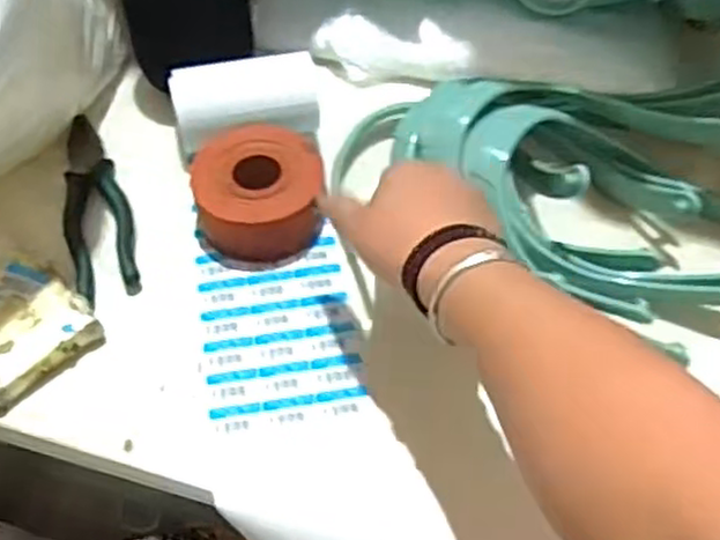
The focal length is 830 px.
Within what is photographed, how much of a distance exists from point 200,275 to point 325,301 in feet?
0.317

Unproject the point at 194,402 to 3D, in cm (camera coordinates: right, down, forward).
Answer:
(-11.2, 9.0, 54.5)

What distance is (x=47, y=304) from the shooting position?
1.844 feet

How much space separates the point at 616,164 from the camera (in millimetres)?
635

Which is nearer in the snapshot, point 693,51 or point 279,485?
point 279,485

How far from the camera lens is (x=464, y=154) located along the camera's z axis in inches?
23.90

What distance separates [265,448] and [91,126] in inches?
13.51

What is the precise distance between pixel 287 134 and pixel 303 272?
4.31 inches

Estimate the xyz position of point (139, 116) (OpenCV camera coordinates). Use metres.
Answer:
(-0.194, -0.134, 0.721)

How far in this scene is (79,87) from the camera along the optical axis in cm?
67.0

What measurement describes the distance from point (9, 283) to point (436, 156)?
323 mm

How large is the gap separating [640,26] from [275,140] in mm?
316

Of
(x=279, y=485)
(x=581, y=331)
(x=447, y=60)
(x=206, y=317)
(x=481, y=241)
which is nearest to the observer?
(x=581, y=331)

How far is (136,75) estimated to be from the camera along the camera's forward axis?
753mm

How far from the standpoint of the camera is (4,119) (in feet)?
1.824

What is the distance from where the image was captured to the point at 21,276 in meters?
0.574

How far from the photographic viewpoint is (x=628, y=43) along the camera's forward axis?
71.4cm

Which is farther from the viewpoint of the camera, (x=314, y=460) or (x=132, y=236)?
(x=132, y=236)

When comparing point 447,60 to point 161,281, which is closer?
point 161,281

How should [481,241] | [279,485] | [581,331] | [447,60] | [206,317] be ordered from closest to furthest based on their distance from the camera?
1. [581,331]
2. [481,241]
3. [279,485]
4. [206,317]
5. [447,60]

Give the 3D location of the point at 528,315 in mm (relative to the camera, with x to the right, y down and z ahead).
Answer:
(75, 21, 378)

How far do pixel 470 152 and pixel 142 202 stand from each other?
256mm

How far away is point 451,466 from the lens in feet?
1.994
